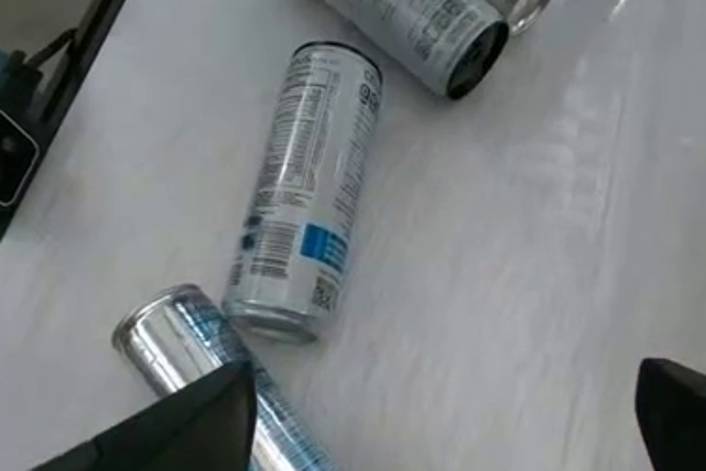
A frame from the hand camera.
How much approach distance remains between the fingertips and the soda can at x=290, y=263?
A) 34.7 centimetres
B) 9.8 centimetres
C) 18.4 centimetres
C
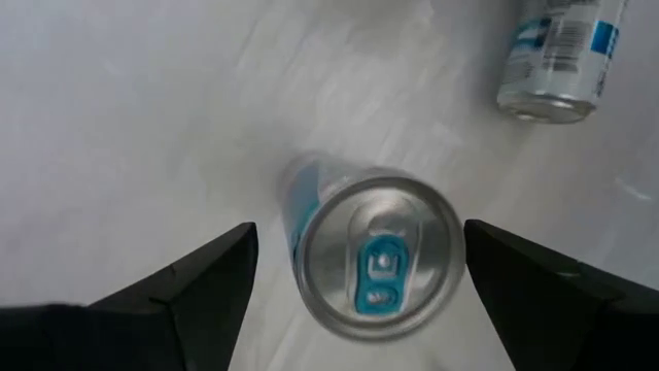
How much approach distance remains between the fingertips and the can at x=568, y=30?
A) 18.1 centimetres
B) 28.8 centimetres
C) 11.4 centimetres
C
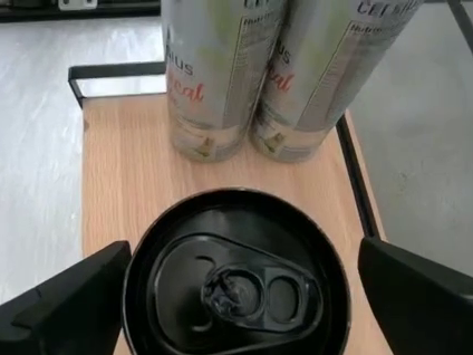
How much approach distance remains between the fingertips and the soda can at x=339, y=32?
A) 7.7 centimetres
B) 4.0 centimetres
A
